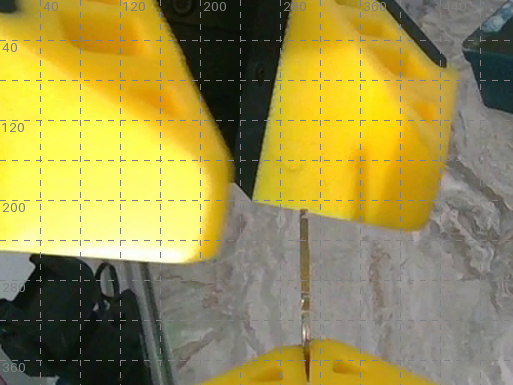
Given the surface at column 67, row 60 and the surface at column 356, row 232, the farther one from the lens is the surface at column 356, row 232.
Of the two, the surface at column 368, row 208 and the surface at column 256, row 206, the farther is the surface at column 256, row 206.
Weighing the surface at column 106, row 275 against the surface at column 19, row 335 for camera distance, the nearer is the surface at column 19, row 335.
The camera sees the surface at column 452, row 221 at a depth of 455 millimeters.
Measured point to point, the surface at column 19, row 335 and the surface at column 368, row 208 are 416 millimeters apart.
